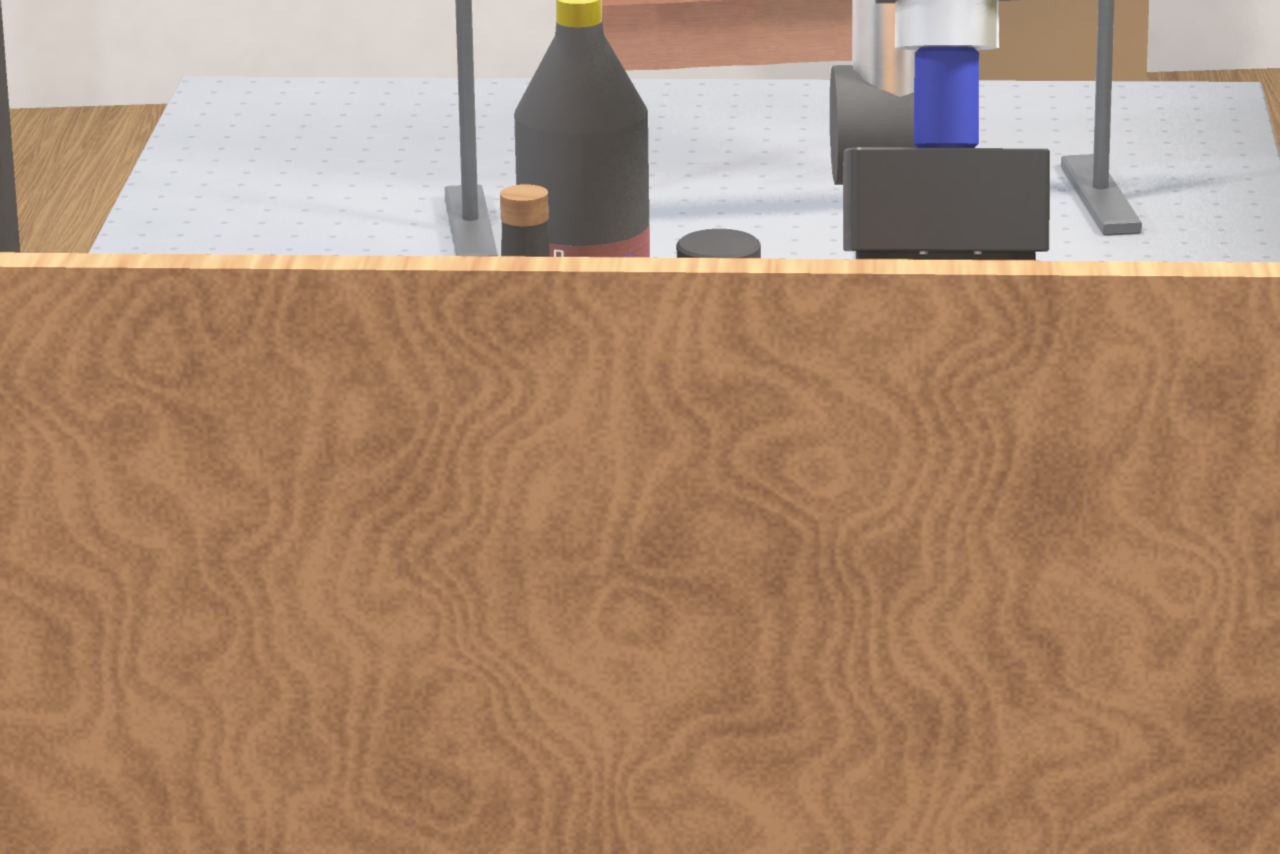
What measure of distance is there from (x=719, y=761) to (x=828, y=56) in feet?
3.806

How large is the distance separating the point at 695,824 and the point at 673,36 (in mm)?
1142

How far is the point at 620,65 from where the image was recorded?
269.2 cm

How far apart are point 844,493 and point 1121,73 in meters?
3.166

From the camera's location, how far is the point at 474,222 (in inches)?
124.60

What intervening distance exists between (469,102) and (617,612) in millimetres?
1113

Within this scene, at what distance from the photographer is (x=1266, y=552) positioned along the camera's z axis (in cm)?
204.5

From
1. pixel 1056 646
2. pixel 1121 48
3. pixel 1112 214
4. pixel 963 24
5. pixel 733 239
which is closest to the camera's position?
pixel 1056 646

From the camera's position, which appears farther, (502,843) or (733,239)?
(733,239)

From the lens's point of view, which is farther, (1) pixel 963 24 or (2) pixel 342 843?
(1) pixel 963 24

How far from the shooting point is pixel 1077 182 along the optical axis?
3236mm

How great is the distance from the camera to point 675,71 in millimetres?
5804

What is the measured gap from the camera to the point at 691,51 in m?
3.156

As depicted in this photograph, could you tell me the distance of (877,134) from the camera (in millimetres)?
2830

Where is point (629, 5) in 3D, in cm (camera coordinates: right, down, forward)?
(-0.8, -32.1, 313.5)

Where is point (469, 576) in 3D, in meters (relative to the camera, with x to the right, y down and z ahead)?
(-0.086, 0.075, 2.076)

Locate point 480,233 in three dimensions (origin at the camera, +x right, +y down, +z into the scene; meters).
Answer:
(-0.122, -0.148, 3.142)

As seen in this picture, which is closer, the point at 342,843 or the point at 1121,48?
the point at 342,843

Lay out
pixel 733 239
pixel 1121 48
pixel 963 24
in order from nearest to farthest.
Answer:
pixel 963 24
pixel 733 239
pixel 1121 48

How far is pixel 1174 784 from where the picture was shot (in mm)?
2097

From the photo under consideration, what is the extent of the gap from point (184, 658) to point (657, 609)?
244 mm

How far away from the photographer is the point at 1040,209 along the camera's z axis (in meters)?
2.546

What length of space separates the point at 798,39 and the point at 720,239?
46.0 centimetres
